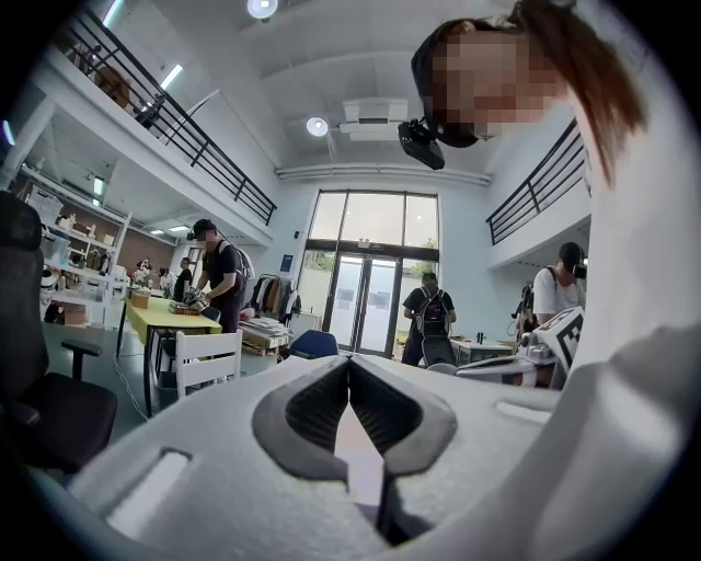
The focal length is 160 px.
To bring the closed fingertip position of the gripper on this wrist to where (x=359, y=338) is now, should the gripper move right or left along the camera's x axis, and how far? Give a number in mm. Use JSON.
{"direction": "right", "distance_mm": 225}

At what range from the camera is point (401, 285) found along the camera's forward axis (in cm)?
390.5

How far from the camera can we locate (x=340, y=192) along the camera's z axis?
480.4cm

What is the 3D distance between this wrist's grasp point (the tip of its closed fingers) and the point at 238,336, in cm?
95.4

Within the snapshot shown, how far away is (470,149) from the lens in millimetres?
3327

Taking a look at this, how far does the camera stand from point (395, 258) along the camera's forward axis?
158.45 inches

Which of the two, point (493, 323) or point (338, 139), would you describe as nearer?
point (493, 323)

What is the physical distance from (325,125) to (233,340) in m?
4.495

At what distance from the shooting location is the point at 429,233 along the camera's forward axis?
4.006m

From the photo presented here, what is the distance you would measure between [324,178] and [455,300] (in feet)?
16.329

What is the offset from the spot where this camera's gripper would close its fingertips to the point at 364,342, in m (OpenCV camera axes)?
(0.330, 1.514, 3.680)

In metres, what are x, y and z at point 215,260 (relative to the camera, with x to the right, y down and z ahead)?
(-1.478, -0.185, 1.516)

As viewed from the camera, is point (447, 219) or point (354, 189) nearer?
point (447, 219)

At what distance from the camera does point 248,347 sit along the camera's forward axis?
259.1 centimetres

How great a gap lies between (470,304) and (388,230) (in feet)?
8.893

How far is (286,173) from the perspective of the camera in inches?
177.57

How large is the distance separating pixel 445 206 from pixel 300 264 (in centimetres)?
420.2

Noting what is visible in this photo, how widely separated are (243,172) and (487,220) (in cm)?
631.9

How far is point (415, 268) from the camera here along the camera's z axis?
3.924m

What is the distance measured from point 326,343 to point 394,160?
486.6 cm

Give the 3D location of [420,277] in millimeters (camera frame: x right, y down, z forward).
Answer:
(1714, 17, 3867)

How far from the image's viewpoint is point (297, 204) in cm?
460.5

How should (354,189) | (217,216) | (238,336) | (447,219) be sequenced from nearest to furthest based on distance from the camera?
1. (238,336)
2. (217,216)
3. (447,219)
4. (354,189)

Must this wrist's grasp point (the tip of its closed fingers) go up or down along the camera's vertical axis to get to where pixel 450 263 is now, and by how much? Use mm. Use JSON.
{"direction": "up", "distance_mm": 373}

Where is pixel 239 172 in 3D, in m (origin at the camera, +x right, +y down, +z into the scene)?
(-2.588, -2.449, 3.059)

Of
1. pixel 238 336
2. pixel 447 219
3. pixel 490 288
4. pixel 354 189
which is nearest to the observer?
pixel 238 336

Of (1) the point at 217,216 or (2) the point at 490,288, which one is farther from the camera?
(2) the point at 490,288
